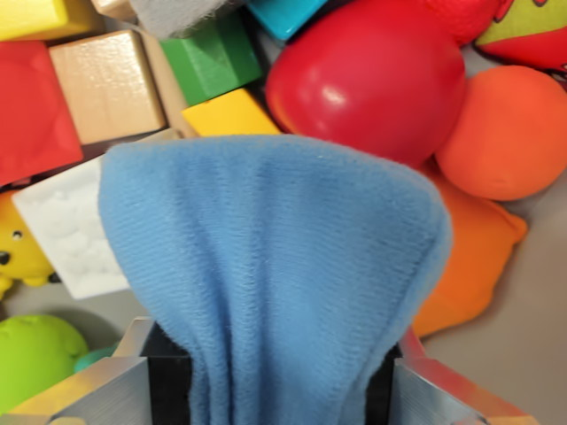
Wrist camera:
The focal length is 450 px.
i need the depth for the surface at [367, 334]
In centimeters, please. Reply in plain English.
From the lens, the surface at [367, 334] is about 8.2 cm away.

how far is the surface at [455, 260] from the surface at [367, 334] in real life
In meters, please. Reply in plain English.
The surface at [367, 334] and the surface at [455, 260] are 0.146 m apart.

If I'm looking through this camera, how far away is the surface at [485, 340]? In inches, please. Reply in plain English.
The distance between the lens and the surface at [485, 340] is 9.1 in.

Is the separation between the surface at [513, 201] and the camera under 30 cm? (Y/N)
Y

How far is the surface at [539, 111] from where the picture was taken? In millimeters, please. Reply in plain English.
The surface at [539, 111] appears at a camera distance of 184 mm.

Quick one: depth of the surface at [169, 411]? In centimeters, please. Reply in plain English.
From the viewpoint of this photo, the surface at [169, 411] is 9.3 cm away.

